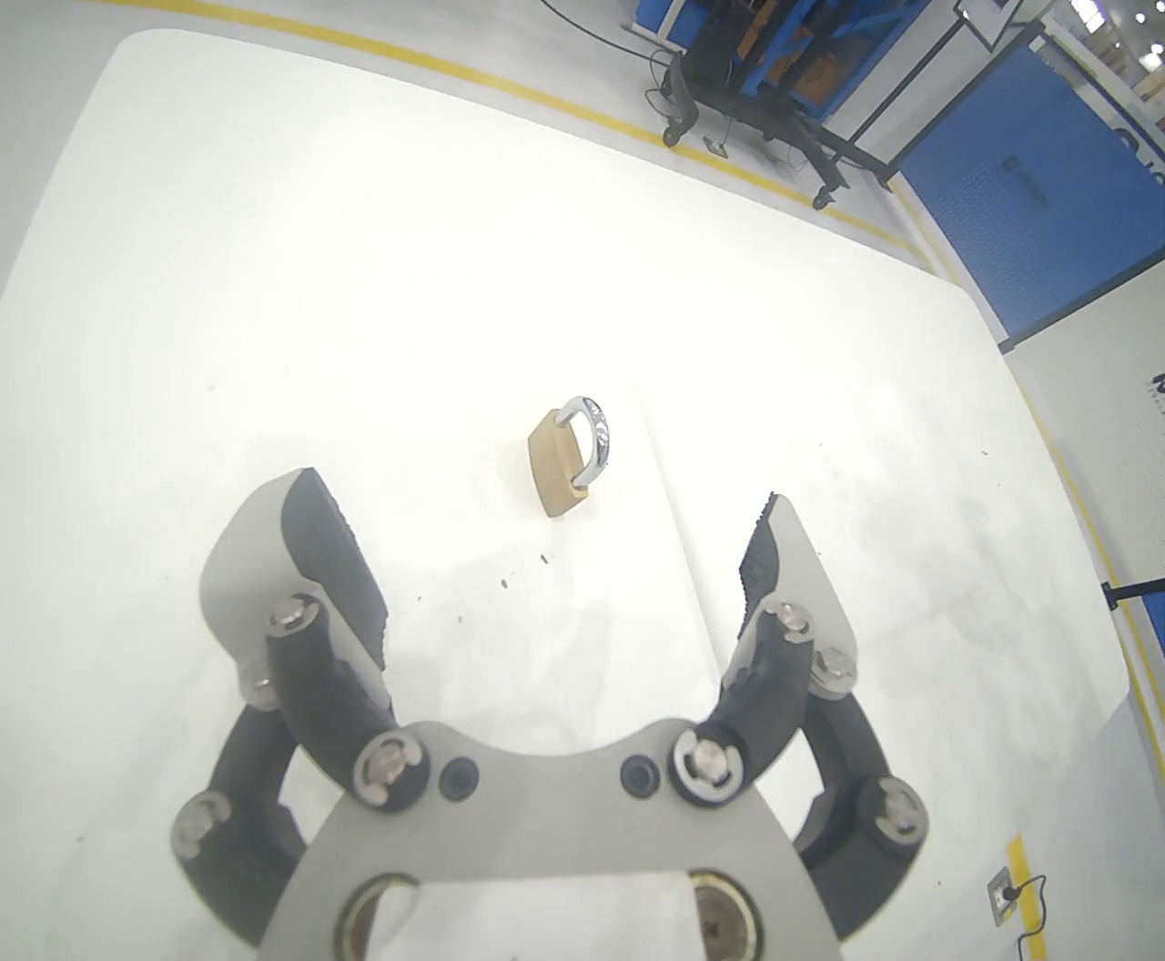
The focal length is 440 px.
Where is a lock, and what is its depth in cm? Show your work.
Pixel: (555, 459)
Endpoints: (556, 409), (585, 497)
Apparent size = √((585 − 556)² + (497 − 409)²) = 93 px
Physical size ≈ 4.1 cm
Distance = focal length × physical size ÷ apparent size = 440 × 4.1 ÷ 93 = 19.4 cm
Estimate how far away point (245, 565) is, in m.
0.08
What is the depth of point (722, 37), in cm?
173.5
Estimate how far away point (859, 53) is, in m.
2.13
